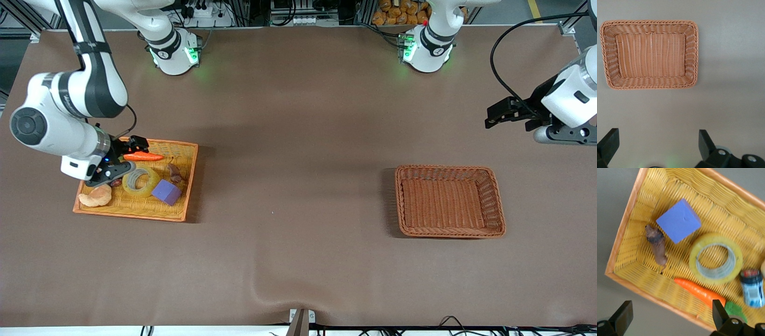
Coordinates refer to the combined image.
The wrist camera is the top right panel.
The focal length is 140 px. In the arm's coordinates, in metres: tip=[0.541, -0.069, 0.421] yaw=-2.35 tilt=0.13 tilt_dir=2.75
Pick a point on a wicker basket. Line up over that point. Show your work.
Wicker basket: pixel (649, 21)
Going straight down, the gripper lands at: (660, 81)
Gap right in the image ≈ -0.031 m
Gap up in the image ≈ 0.214 m
Image right, in the arm's axes = (cos(yaw), sin(yaw)) = (cos(-2.35), sin(-2.35)) = (-0.703, -0.711)
Image up, in the arm's axes = (-sin(yaw), cos(yaw)) = (0.711, -0.703)
Move = gap right × image right + gap up × image up = -0.031 × (-0.703, -0.711) + 0.214 × (0.711, -0.703) = (0.174, -0.128) m
Target = tip + move = (0.541, -0.069) + (0.174, -0.128) = (0.715, -0.197) m
Distance to move = √(0.174² + (-0.128)²) = 0.216 m
Already lined up (within 0.02 m)? 0.216 ≥ 0.02, so no
